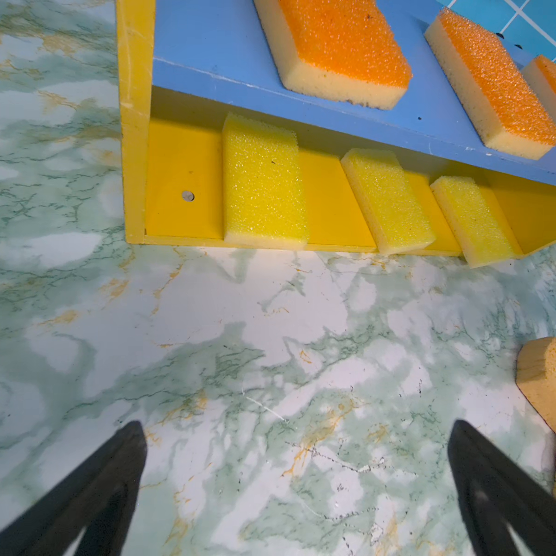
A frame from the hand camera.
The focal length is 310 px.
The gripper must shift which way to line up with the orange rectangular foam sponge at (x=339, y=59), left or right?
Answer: right
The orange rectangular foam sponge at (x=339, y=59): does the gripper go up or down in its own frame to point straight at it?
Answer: up
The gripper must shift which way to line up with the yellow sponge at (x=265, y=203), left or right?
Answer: left
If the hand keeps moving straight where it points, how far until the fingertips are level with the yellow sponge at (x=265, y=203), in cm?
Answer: 19 centimetres
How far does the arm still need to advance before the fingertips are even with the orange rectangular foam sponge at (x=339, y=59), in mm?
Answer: 109 millimetres
